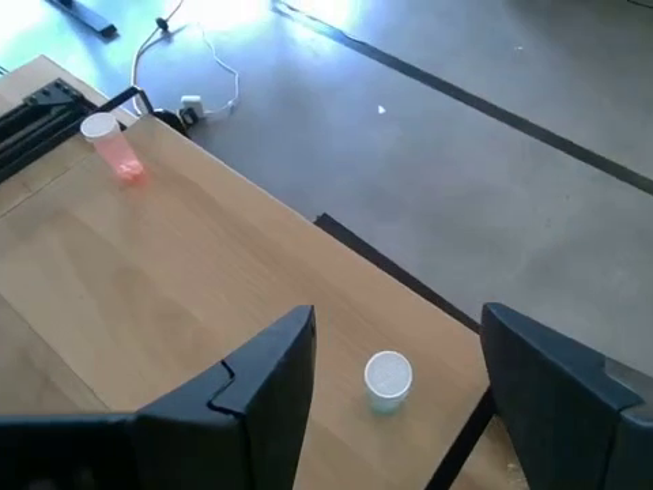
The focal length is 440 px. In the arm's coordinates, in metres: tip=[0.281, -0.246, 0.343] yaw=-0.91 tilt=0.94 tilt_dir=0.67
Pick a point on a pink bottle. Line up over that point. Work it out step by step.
Pink bottle: at (99, 127)
Spot straight below the gripper: (387, 452)
Offset right in the picture ≈ -0.220 m
Offset up in the picture ≈ 0.219 m
Picture right, in the arm's axes = (cos(yaw), sin(yaw)) = (cos(-0.91), sin(-0.91)) = (0.614, -0.790)
Picture up, in the arm's axes = (-sin(yaw), cos(yaw)) = (0.790, 0.614)
Move = offset right × picture right + offset up × picture up = -0.220 × (0.614, -0.790) + 0.219 × (0.790, 0.614) = (0.038, 0.308) m
New position = tip + move = (0.281, -0.246) + (0.038, 0.308) = (0.319, 0.062) m
Length of the move = √(0.038² + 0.308²) = 0.310 m
Lined up already (within 0.02 m)? 0.310 ≥ 0.02, so no
